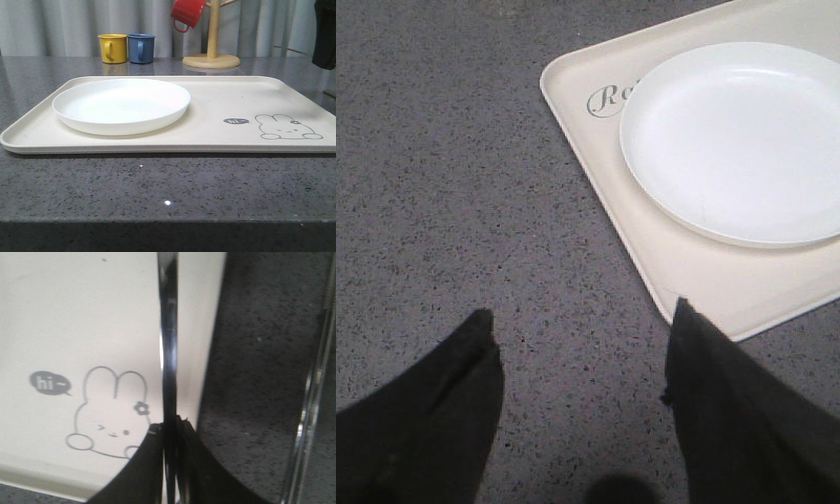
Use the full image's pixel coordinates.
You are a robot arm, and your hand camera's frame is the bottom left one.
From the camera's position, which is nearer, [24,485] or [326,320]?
[326,320]

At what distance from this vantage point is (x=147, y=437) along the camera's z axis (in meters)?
0.096

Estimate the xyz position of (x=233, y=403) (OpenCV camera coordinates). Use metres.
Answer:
(0.050, 0.023, 0.193)

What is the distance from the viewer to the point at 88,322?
18.9 cm

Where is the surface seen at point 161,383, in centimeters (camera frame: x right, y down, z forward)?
(-0.4, 0.9, 19.3)

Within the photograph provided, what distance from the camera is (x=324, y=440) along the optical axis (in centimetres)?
19.2

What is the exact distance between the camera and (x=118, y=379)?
0.640ft

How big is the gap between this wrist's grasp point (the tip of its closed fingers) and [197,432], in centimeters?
8.6

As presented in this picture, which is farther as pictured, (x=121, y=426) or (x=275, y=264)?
(x=121, y=426)

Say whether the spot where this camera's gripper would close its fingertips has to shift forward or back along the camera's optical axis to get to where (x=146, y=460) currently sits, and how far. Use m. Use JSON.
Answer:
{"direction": "back", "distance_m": 0.035}

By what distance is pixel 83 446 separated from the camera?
0.207m

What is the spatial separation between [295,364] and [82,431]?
0.167 metres

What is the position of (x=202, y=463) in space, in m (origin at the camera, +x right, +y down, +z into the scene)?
(0.011, 0.028, 0.079)

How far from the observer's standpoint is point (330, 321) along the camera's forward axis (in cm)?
17.8

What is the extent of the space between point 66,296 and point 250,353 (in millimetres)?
139

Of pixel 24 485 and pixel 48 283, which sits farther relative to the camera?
pixel 24 485

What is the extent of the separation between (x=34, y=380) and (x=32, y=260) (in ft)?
0.285

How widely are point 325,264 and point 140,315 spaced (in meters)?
0.128

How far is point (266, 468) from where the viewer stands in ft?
0.654

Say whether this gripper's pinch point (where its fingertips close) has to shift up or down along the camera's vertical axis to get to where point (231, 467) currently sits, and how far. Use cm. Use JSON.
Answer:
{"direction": "down", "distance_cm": 4.2}

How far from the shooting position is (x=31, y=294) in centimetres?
18.9

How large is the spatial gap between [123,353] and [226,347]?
2.96 inches

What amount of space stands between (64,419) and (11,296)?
0.099 m

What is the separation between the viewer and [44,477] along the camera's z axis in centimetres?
21.4

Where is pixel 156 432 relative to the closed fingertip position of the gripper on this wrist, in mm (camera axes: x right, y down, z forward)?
(-7, -8, -16)
